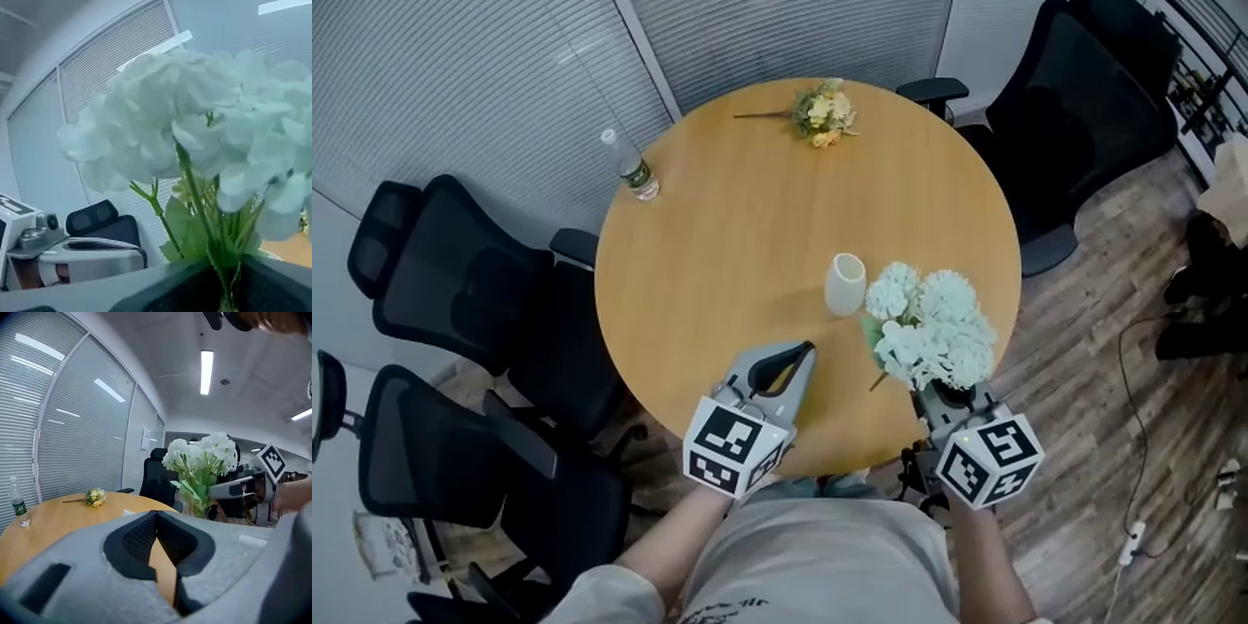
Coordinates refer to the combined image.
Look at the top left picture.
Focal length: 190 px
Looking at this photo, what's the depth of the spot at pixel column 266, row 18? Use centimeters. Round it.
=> 87 centimeters
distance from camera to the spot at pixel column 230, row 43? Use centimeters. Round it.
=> 98 centimeters
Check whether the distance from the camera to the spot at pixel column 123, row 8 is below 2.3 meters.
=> yes
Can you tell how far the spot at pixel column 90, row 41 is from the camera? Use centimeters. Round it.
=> 150 centimeters
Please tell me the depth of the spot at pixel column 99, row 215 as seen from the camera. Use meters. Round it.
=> 1.31 meters
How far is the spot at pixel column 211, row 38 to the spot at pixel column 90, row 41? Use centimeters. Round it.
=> 103 centimeters
